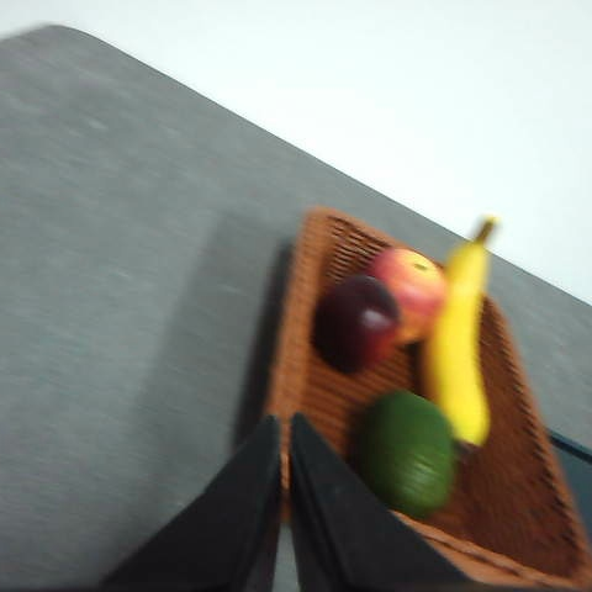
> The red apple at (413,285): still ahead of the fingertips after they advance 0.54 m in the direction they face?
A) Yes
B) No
B
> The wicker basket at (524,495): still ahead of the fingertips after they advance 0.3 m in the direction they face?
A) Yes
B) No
B
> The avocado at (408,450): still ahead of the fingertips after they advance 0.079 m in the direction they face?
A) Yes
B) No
A
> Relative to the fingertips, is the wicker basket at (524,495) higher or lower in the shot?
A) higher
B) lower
B
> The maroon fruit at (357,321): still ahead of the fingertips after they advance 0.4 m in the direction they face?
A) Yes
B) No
B
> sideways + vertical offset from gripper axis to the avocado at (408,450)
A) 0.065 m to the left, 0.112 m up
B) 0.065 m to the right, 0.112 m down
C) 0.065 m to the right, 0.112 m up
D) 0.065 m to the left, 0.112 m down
B
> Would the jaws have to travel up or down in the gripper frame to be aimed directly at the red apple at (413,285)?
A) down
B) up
A
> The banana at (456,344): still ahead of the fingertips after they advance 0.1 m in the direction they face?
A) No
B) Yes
B
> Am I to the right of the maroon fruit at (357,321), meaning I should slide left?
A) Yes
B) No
B
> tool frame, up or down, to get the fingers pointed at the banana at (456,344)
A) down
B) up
A
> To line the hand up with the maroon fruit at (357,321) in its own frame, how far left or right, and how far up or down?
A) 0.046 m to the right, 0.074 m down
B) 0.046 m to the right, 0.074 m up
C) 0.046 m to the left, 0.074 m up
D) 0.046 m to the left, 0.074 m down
A
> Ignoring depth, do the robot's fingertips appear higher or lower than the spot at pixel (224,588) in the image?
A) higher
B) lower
A
